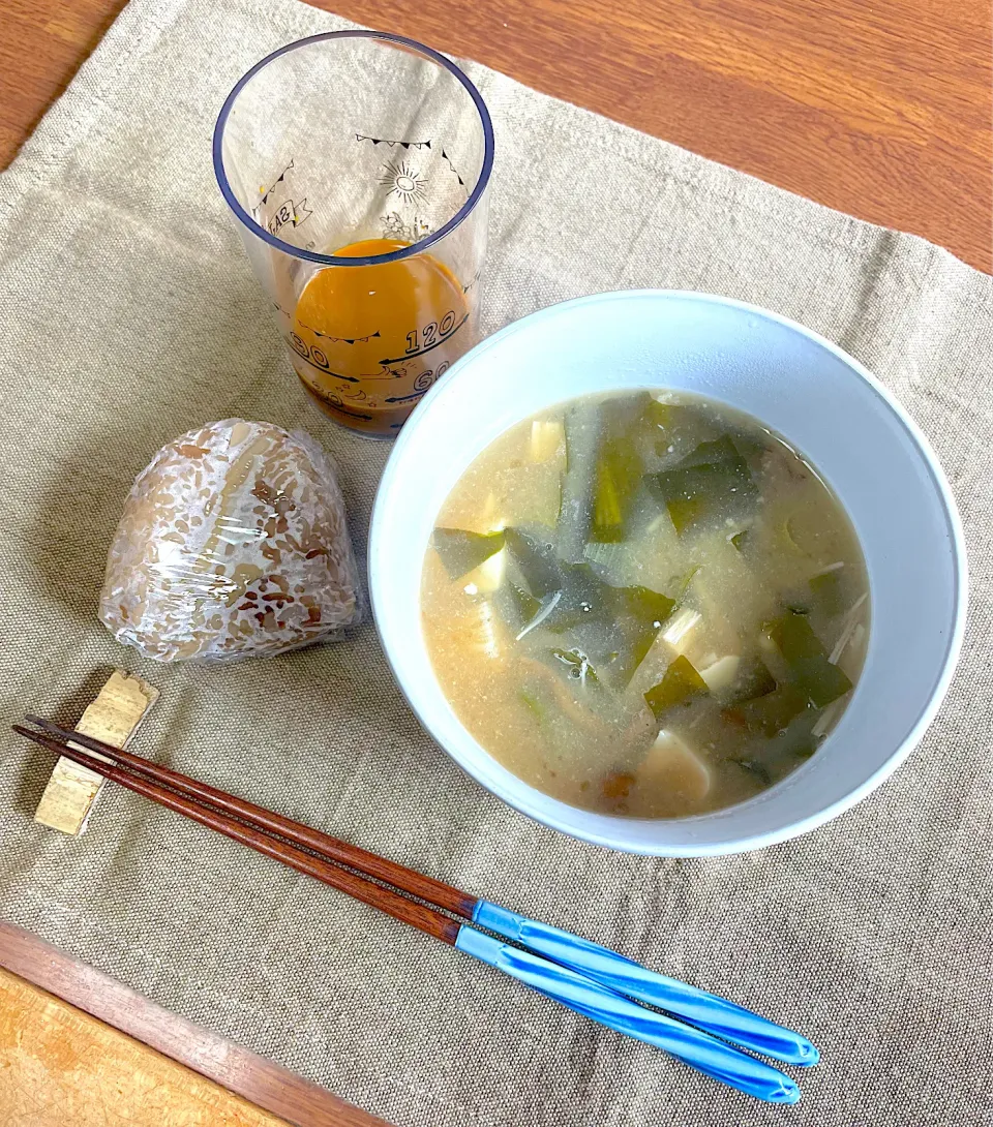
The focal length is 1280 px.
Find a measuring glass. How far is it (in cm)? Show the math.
Location: (362, 213)
Opposite edges: (338, 34), (389, 436)
Size in pixels = sqrt((389 - 338)**2 + (436 - 34)**2) = 405 px
True size ~ 10.7 cm
Distance from the camera = focal length * true size / size in pixels = 1280 * 10.7 / 405 = 33.8 cm
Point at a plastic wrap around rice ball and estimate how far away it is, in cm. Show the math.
Location: (231, 548)
Opposite edges: (110, 629), (335, 478)
Size in pixels = sqrt((335 - 110)**2 + (629 - 478)**2) = 271 px
True size ~ 7.0 cm
Distance from the camera = focal length * true size / size in pixels = 1280 * 7.0 / 271 = 33.1 cm
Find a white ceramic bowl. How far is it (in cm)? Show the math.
Location: (788, 407)
Opposite edges: (431, 389), (951, 668)
Size in pixels = sqrt((951 - 431)**2 + (668 - 389)**2) = 590 px
True size ~ 13.4 cm
Distance from the camera = focal length * true size / size in pixels = 1280 * 13.4 / 590 = 29.1 cm
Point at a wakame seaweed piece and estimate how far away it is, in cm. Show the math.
Location: (578, 478)
Opposite edges: (570, 561), (585, 403)
Size in pixels = sqrt((585 - 570)**2 + (561 - 403)**2) = 159 px
True size ~ 4.0 cm
Distance from the camera = focal length * true size / size in pixels = 1280 * 4.0 / 159 = 32.2 cm
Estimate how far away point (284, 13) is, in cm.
40.7
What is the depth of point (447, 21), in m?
0.408
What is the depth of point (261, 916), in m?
0.324
